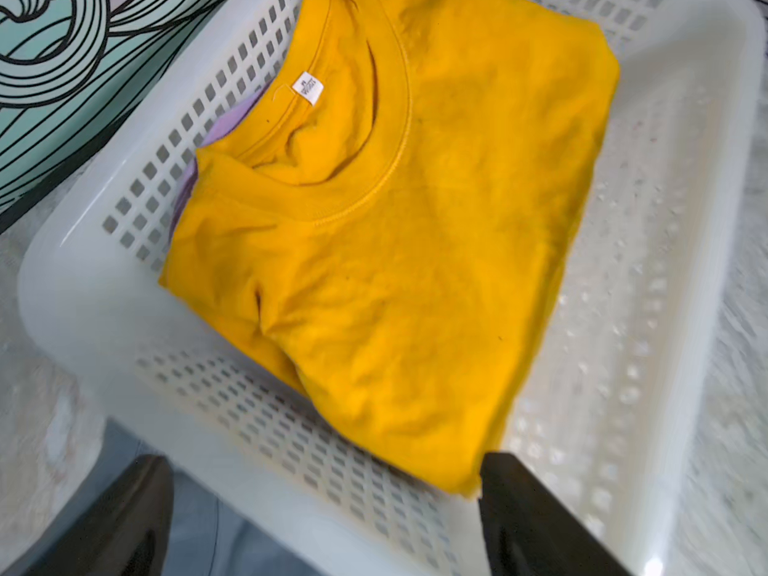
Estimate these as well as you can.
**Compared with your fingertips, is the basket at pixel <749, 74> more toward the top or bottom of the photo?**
The basket at pixel <749, 74> is nearer the top of the photo than the fingertips.

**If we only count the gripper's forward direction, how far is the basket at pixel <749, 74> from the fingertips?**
167 mm from the fingertips.

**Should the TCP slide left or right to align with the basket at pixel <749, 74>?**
Easy: right.

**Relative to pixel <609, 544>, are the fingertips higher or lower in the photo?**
The fingertips are higher in the photo.

